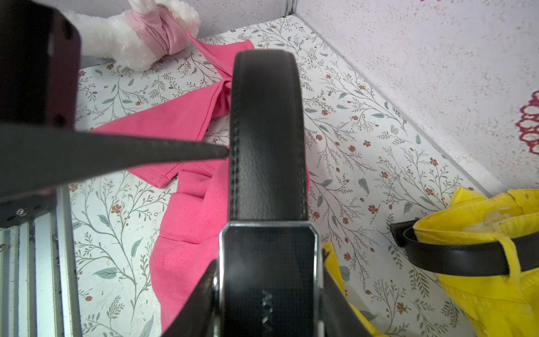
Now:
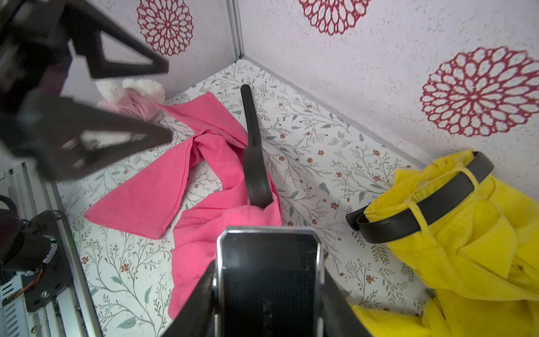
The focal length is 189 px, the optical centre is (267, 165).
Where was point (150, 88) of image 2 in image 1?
[184, 13]
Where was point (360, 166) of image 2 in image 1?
[411, 172]
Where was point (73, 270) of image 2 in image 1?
[58, 195]
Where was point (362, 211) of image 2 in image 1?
[409, 225]
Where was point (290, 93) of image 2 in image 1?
[342, 67]
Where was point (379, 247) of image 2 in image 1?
[420, 273]
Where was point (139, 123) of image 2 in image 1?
moved
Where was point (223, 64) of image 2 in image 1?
[270, 16]
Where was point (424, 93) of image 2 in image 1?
[532, 103]
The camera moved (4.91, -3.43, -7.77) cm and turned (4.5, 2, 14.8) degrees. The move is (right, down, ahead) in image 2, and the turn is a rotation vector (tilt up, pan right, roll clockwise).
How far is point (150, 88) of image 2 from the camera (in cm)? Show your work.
Match in image 1: (184, 13)
Lens distortion: small, but non-square pixels can throw off triangulation
Estimated depth ~ 53.8 cm
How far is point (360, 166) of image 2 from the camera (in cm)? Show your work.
Match in image 1: (411, 172)
Lens distortion: small
Without the rotation = (411, 172) rotated by (-4.5, -2, -14.8) degrees = (400, 151)
Shift in x = 400 - 360 = 40 px
Pixels from centre = 400 - 267 = 133 px
Depth = (focal length * move right - pixels from centre * move ahead) / shift = (189 * 4.91 - 133 * (-7.77)) / 40 = (927.99 - (-1033.41)) / 40 = 1961.4 / 40 = 49.0 cm
